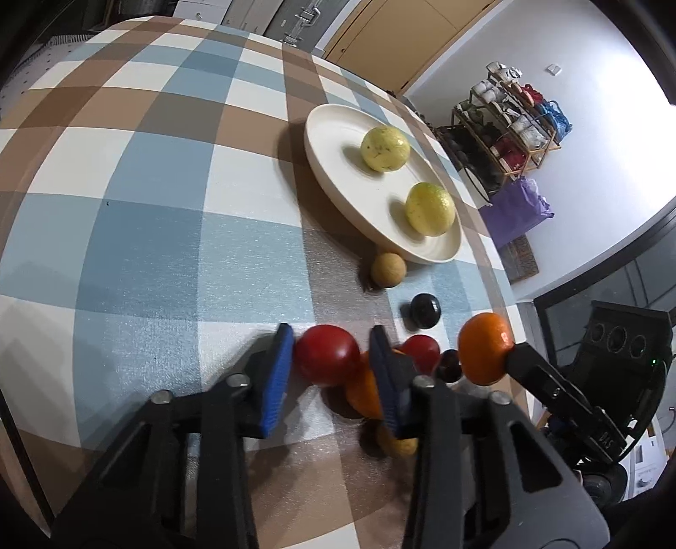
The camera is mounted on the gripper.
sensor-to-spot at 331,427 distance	0.136 m
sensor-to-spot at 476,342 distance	0.138 m
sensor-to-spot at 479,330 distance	0.139 m
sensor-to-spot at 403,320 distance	0.211 m
